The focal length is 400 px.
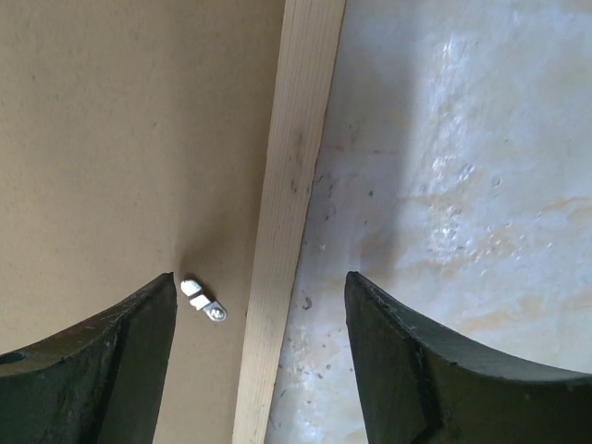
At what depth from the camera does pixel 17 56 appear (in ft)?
0.43

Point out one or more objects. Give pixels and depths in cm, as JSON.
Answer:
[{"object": "rail", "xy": [295, 140], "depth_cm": 13.6}, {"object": "small metal clip", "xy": [202, 300], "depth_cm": 16.6}]

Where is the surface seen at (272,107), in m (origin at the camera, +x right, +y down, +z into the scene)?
(-0.008, -0.038, 0.132)

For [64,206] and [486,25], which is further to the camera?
[64,206]

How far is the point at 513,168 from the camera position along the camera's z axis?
0.13m

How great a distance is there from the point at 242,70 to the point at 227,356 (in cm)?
12.4

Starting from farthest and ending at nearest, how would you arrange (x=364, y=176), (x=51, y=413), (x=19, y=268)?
(x=19, y=268) → (x=364, y=176) → (x=51, y=413)

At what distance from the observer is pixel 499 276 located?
0.496ft

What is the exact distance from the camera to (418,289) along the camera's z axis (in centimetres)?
15.7

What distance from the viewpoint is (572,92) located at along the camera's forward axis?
0.400 ft

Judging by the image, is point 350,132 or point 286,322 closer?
point 350,132

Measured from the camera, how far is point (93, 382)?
7.3 centimetres

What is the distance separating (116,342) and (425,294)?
0.12 m

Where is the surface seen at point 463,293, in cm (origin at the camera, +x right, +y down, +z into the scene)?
(6.4, 2.7, 15.6)

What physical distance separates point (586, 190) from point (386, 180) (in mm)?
63

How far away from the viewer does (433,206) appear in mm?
142

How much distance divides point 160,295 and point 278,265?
0.05m

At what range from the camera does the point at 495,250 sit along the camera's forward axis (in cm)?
14.7
